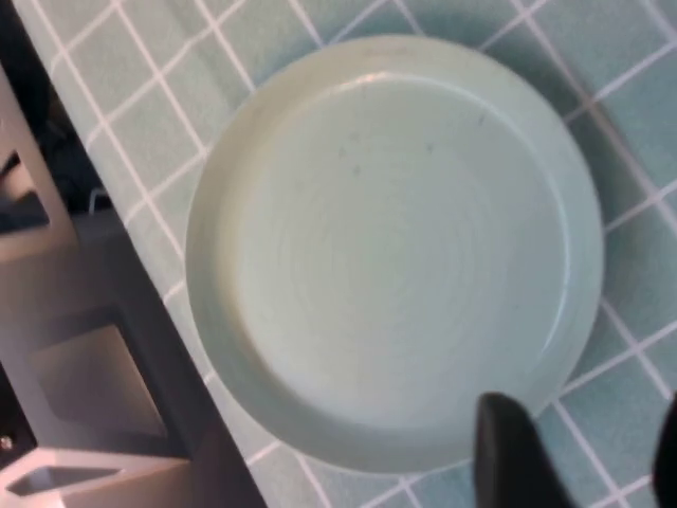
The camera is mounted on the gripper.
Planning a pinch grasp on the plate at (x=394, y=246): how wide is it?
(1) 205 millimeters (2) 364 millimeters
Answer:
1
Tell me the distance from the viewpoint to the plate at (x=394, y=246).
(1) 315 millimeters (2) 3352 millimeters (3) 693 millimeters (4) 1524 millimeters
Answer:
1
